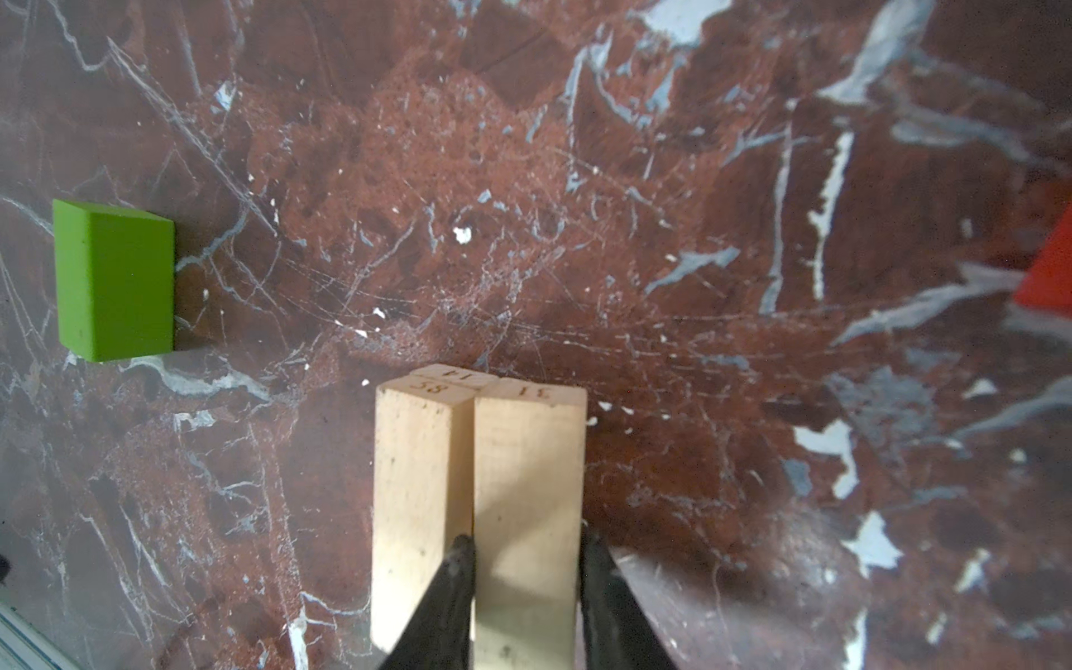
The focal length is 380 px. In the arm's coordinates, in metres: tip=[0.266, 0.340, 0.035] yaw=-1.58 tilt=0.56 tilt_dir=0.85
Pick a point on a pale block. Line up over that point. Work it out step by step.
Pale block: at (530, 417)
Spot straight below the gripper: (517, 553)
Gap right in the picture ≈ 0.006 m
Gap up in the picture ≈ 0.035 m
Picture right, in the arm's axes = (cos(yaw), sin(yaw)) = (cos(-1.58), sin(-1.58)) = (-0.009, -1.000)
Picture up, in the arm's axes = (-sin(yaw), cos(yaw)) = (1.000, -0.009)
Move = gap right × picture right + gap up × picture up = 0.006 × (-0.009, -1.000) + 0.035 × (1.000, -0.009) = (0.035, -0.006) m
New position = tip + move = (0.266, 0.340) + (0.035, -0.006) = (0.301, 0.334) m
Distance to move = √(0.035² + (-0.006)²) = 0.036 m
Lined up to begin with (within 0.02 m)? 0.036 ≥ 0.02, so no
